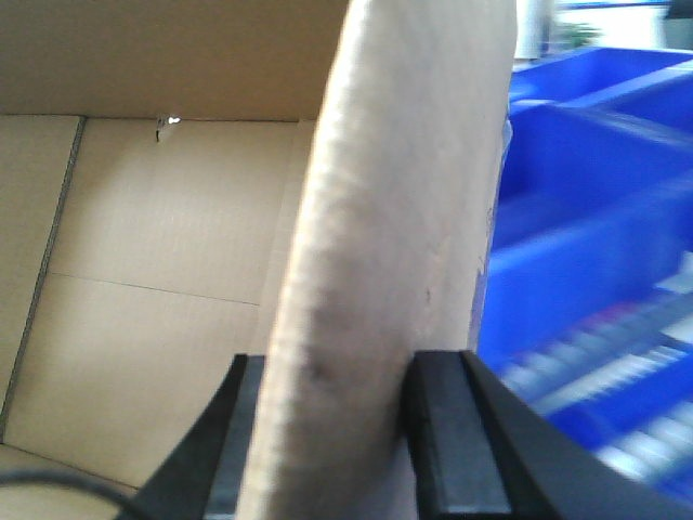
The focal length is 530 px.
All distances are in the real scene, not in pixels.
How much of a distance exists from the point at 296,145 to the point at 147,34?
0.115 metres

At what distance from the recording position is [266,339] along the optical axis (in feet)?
1.132

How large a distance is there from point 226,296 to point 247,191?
0.240ft

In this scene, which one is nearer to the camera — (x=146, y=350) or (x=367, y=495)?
(x=367, y=495)

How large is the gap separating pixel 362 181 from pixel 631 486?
50 mm

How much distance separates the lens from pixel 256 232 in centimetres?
36.1

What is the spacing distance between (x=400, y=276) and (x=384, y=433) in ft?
0.089

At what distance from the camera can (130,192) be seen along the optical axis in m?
0.402

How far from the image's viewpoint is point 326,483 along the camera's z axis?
75mm

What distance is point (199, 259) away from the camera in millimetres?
370

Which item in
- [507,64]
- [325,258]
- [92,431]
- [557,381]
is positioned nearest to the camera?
[325,258]

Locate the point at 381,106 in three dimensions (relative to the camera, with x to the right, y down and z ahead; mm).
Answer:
(5, -20, 79)

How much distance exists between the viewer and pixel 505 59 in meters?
0.190

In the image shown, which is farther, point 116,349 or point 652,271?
point 652,271

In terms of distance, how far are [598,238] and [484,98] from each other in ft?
1.765

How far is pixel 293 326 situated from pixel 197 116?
1.146 feet

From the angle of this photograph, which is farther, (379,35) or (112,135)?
(112,135)

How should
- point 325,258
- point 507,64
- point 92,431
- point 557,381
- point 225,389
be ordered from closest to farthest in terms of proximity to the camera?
point 325,258
point 225,389
point 507,64
point 92,431
point 557,381

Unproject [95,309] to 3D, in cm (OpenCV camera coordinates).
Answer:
(-18.0, 4.8, 39.0)

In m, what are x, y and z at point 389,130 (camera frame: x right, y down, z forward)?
(0.006, -0.017, 0.081)

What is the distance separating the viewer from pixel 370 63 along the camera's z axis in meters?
0.078

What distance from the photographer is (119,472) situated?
352 mm

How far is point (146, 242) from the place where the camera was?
1.279 feet
